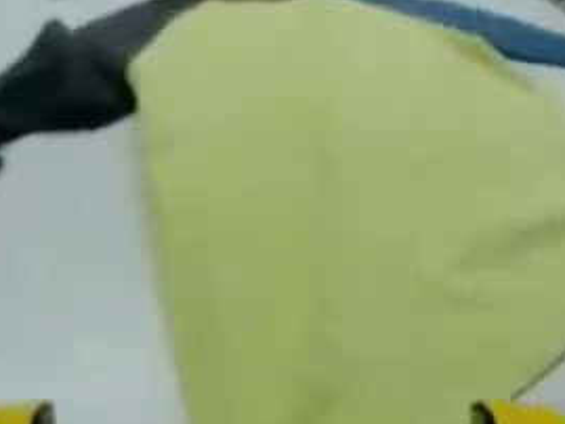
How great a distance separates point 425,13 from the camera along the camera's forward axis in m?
0.422

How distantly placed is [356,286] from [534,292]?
0.098 meters

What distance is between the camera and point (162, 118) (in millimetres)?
247

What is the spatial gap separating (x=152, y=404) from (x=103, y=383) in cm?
2.1

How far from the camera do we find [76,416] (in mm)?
140

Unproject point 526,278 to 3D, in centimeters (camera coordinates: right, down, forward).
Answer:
(12.6, 3.3, 20.5)

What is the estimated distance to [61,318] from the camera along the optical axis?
0.544ft

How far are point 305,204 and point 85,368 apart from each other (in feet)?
0.411

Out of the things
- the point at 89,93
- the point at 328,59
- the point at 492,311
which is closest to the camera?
the point at 492,311

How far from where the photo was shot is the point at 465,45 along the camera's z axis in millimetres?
373

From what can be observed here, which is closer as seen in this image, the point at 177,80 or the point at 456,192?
the point at 456,192

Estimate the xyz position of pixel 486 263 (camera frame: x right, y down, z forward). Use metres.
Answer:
(0.102, 0.025, 0.207)

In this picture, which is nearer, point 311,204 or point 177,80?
point 311,204

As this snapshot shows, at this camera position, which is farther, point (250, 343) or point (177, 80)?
point (177, 80)

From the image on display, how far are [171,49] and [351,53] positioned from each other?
0.137 m

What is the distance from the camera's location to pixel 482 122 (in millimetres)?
292

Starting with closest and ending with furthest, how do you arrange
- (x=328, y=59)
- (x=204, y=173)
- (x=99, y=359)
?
1. (x=99, y=359)
2. (x=204, y=173)
3. (x=328, y=59)

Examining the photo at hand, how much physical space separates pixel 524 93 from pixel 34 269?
1.253 feet

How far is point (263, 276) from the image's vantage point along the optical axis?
0.185 meters

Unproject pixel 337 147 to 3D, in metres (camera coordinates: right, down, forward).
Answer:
(0.031, -0.036, 0.249)

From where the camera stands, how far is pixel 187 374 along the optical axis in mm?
157

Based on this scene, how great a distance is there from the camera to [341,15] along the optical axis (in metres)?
0.383
